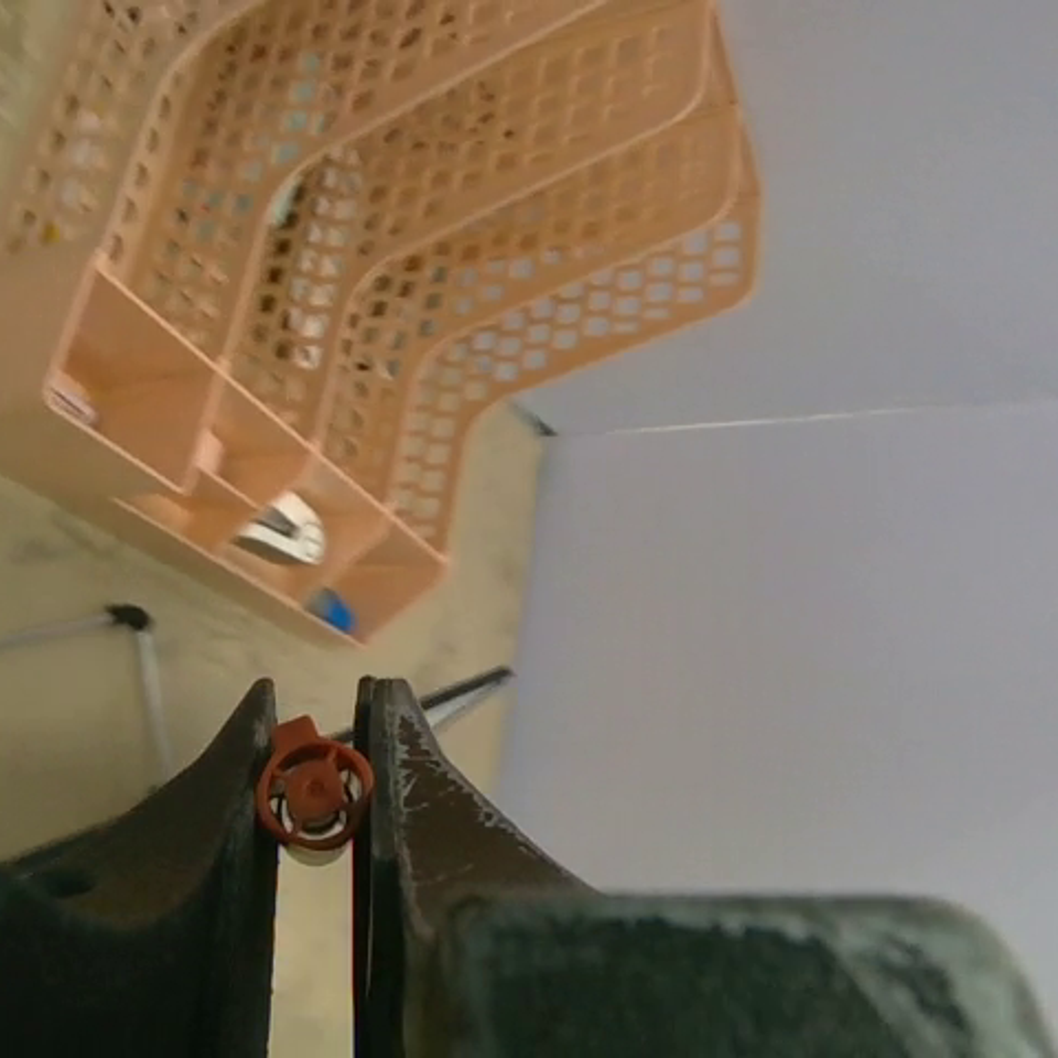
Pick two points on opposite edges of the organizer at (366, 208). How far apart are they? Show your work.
Real span ≈ 36.6 cm
Edge pixels: (36, 125), (604, 356)
Span in pixels = √((604 - 36)² + (356 - 125)²) = 613 px
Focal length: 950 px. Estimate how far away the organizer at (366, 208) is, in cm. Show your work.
Depth = focal length × real span / span in pixels = 950 × 36.6 / 613 = 56.7 cm
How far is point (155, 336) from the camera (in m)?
0.410
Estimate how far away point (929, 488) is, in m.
0.851
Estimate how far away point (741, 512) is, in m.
0.929
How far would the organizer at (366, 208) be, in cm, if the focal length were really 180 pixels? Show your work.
Depth = focal length × real span / span in pixels = 180 × 36.6 / 613 = 10.7 cm
